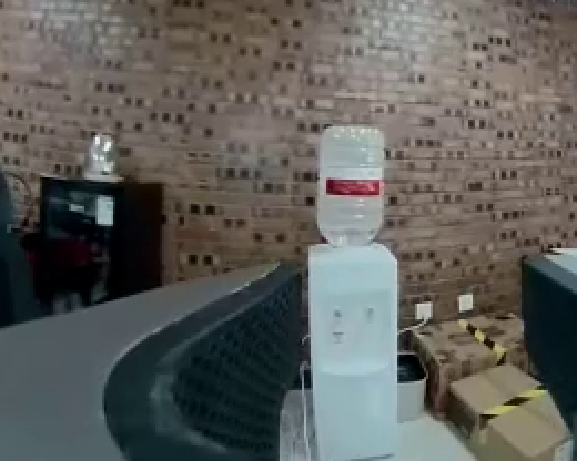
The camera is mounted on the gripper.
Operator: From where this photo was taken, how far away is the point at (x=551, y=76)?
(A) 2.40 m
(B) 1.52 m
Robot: B
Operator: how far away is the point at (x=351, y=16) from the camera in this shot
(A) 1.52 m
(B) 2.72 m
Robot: A
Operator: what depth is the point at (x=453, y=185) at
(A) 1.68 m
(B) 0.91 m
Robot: A
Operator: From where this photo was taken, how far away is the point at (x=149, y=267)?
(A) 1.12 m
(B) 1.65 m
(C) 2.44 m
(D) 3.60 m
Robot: B
